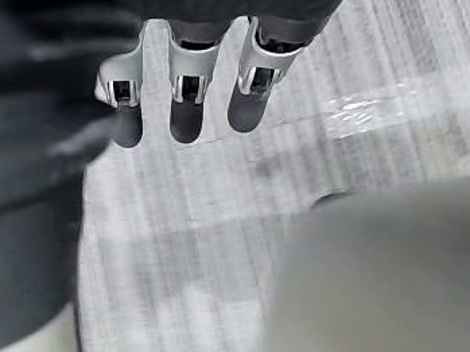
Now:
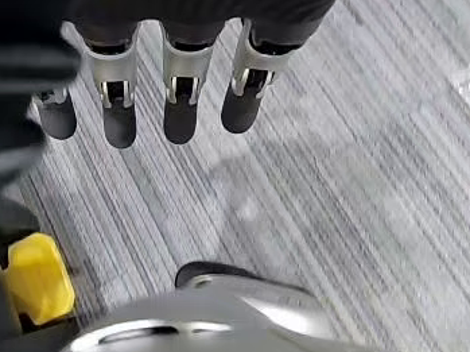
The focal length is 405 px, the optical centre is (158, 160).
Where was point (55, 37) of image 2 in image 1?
on the gripper
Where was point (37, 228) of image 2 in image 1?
out of view
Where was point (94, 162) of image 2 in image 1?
out of view
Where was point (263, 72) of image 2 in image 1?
on the gripper
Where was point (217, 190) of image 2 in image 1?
hidden
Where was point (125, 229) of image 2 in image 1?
out of view
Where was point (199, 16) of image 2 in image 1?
on the gripper
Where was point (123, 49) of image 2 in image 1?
on the gripper
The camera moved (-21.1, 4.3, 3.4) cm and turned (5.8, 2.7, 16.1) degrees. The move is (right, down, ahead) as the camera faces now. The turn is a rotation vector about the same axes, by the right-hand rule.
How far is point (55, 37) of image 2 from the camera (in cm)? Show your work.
In image 1: it moves with the camera, so can't triangulate
Estimated depth ≈ 4.6 cm
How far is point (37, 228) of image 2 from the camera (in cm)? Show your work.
In image 1: out of view, so can't triangulate
Estimated depth ≈ 59.3 cm
